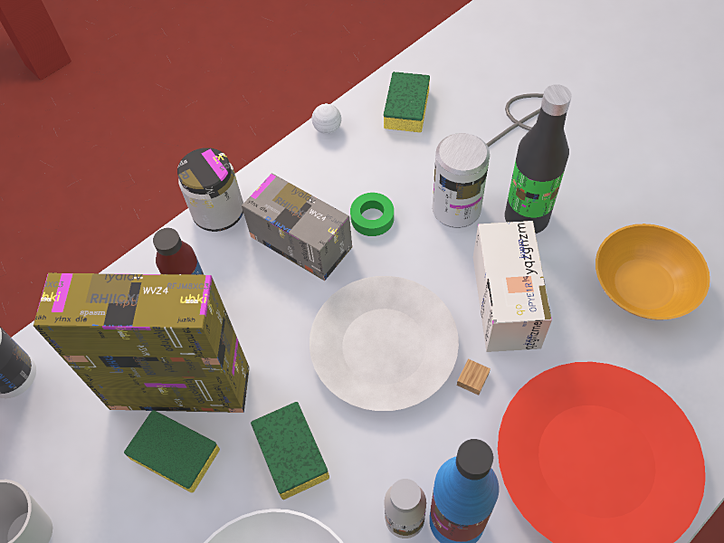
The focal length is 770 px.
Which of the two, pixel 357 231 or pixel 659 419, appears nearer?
pixel 659 419

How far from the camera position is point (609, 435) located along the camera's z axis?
872 millimetres

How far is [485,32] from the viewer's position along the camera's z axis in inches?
47.83

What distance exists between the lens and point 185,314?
723 millimetres

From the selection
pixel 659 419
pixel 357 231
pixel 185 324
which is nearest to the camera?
pixel 185 324

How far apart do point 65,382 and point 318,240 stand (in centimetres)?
35.3

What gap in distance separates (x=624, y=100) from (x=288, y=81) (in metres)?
1.191

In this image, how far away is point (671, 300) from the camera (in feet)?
3.133

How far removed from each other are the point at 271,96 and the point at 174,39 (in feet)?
1.239

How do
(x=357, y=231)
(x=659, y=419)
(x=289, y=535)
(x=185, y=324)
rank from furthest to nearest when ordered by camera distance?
(x=357, y=231) → (x=659, y=419) → (x=289, y=535) → (x=185, y=324)

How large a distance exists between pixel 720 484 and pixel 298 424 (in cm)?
47.0

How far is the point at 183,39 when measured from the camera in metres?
2.232

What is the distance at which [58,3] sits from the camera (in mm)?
2334

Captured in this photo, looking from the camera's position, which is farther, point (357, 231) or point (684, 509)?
point (357, 231)

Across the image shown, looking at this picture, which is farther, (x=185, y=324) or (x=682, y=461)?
(x=682, y=461)

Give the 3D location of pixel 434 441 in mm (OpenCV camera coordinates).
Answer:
(83, 194, 882)

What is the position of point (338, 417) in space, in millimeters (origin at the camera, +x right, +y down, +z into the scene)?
(-27, 171, 901)

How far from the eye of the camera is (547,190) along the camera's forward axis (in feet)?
3.073

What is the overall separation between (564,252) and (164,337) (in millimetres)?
533

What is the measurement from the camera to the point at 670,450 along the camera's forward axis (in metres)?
0.855

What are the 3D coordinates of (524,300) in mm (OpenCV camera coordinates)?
(186, 33, 881)

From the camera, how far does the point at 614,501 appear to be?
835 mm

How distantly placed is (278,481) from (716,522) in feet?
3.441
